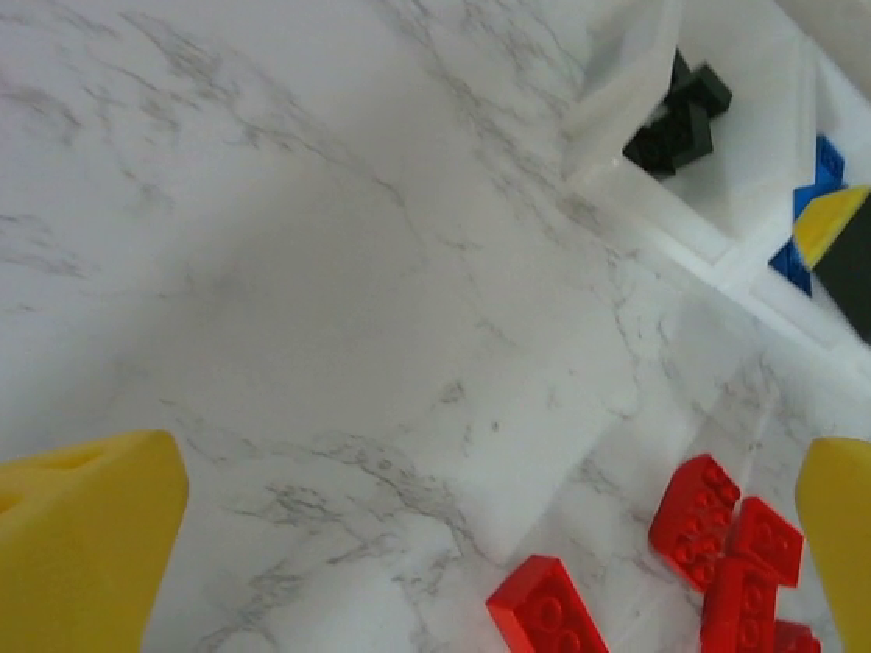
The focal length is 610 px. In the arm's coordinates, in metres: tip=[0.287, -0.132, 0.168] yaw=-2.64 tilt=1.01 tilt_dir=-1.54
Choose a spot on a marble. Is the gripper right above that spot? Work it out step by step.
Marble: at (290, 240)
Spot straight below the gripper: (234, 475)
Gap right in the image ~ 0.009 m
Gap up in the image ~ 0.092 m
Image right, in the arm's axes = (cos(yaw), sin(yaw)) = (cos(-2.64), sin(-2.64)) = (-0.877, -0.481)
Image up, in the arm's axes = (-sin(yaw), cos(yaw)) = (0.481, -0.877)
Move = gap right * image right + gap up * image up = 0.009 * (-0.877, -0.481) + 0.092 * (0.481, -0.877) = (0.036, -0.085) m
Target = tip + move = (0.287, -0.132) + (0.036, -0.085) = (0.323, -0.217) m
Distance to move = sqrt(0.036**2 + (-0.085)**2) = 0.092 m
Lined up (within 0.02 m)? 0.092 >= 0.02, so no
